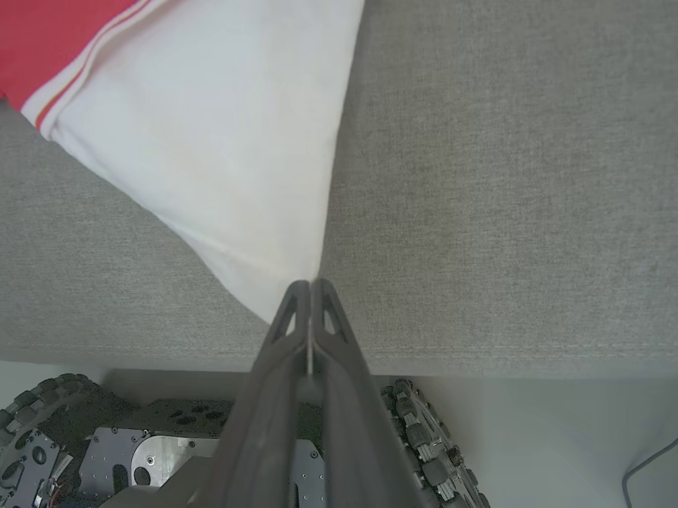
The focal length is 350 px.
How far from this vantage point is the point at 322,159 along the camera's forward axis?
0.151 m

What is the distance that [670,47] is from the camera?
5.48 inches

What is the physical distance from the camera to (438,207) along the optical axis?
0.151 m

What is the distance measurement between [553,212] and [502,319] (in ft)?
0.160

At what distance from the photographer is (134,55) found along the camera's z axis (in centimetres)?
15.1

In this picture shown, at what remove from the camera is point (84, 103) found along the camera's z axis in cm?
15.3

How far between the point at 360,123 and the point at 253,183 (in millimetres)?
52

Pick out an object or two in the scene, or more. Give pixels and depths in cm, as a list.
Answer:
- white sleeve [222, 141]: 15.2 cm

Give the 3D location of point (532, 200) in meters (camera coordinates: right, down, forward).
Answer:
(0.079, -0.022, 0.146)

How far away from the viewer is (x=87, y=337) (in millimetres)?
181

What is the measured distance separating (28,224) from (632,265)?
0.283 meters

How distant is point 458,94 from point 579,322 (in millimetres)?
108

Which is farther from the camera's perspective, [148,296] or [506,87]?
[148,296]

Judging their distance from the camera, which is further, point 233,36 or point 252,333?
point 252,333

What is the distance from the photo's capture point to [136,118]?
0.503 feet

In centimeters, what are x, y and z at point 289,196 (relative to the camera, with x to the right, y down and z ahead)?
(-2.2, -2.5, 15.2)

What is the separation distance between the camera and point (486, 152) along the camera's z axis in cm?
14.7
